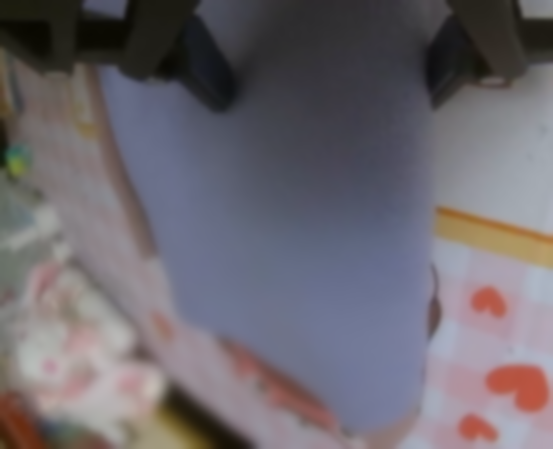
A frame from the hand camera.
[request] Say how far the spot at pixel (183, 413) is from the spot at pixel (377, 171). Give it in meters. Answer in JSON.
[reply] {"estimate_m": 0.482}
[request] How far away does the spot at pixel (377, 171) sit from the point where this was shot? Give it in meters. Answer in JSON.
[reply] {"estimate_m": 0.121}
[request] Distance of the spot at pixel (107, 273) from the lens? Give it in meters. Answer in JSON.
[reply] {"estimate_m": 0.509}
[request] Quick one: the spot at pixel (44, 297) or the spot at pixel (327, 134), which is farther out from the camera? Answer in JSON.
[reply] {"estimate": "spot at pixel (44, 297)"}
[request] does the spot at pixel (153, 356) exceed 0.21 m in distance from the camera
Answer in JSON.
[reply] {"estimate": true}
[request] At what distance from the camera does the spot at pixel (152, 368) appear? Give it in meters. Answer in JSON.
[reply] {"estimate_m": 0.493}
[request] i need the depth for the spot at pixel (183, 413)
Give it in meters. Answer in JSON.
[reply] {"estimate_m": 0.511}
